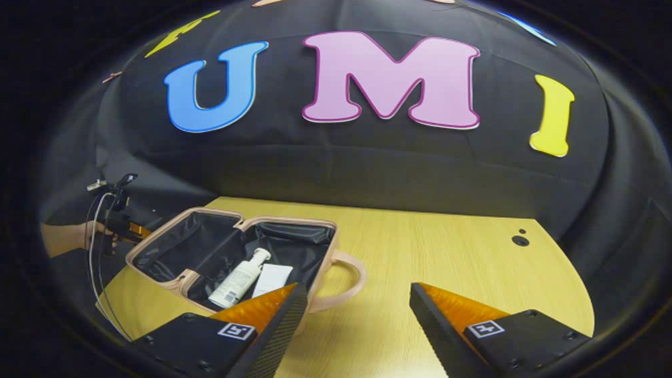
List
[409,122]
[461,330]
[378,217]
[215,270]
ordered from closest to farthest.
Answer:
[461,330] → [215,270] → [409,122] → [378,217]

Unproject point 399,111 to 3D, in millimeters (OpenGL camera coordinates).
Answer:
(123, 187, -375)

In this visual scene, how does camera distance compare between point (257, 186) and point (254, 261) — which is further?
point (257, 186)

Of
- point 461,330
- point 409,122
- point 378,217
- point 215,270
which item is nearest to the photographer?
point 461,330

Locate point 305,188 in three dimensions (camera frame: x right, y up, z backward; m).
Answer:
(-0.082, 0.004, -0.555)

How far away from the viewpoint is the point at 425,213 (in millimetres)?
530

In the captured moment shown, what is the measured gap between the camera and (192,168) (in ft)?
1.69

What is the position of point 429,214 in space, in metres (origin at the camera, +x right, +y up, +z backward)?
(0.263, -0.074, -0.525)

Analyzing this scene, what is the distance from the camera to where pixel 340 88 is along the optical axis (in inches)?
14.44

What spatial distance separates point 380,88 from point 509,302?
0.56 m

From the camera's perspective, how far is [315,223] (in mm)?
414

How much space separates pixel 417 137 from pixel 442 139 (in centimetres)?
5.7

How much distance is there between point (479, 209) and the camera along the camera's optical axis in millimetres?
477

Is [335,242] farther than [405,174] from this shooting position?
No

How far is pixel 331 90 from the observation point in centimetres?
37.4

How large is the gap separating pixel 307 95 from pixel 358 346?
528 mm

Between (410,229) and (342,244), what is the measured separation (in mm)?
176

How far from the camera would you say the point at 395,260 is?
1.249ft

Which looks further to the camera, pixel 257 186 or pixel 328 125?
pixel 257 186

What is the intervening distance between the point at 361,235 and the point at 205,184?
0.54m

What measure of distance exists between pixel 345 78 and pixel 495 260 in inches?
22.35

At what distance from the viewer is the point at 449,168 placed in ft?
1.40

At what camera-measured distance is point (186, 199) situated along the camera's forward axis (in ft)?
1.85
